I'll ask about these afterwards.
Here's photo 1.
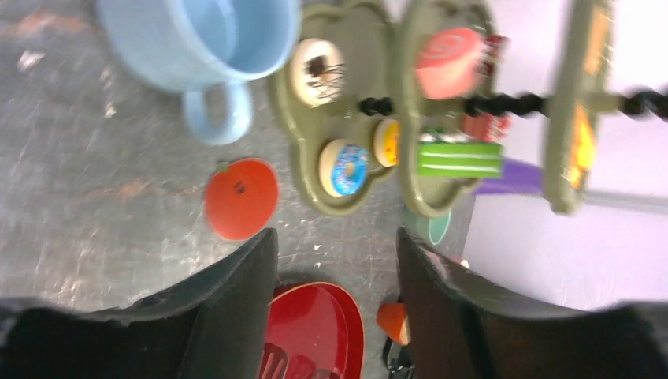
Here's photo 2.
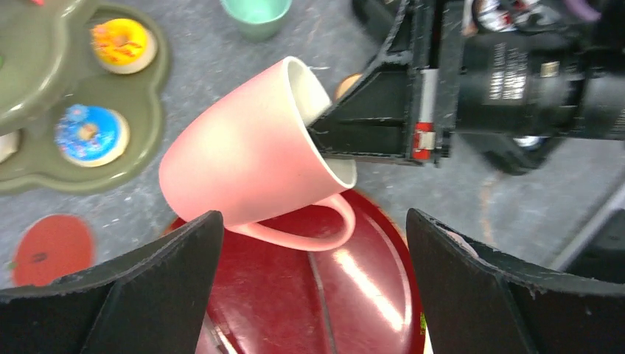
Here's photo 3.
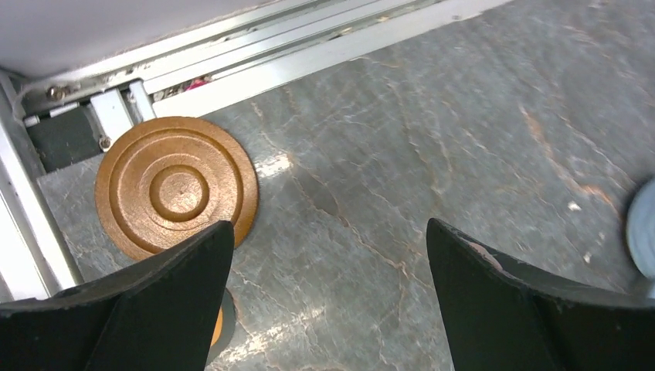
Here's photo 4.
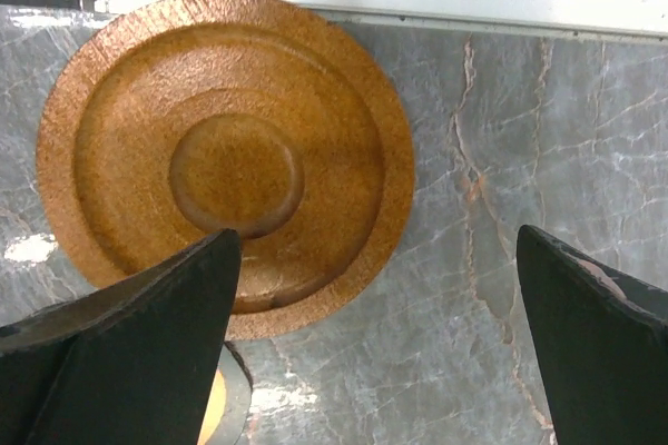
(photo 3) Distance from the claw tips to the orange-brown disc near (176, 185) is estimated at 0.14 m.
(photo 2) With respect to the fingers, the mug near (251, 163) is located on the left.
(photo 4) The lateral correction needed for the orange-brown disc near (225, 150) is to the left.
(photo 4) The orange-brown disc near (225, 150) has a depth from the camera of 0.15 m.
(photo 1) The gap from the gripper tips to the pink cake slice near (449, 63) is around 0.20 m.
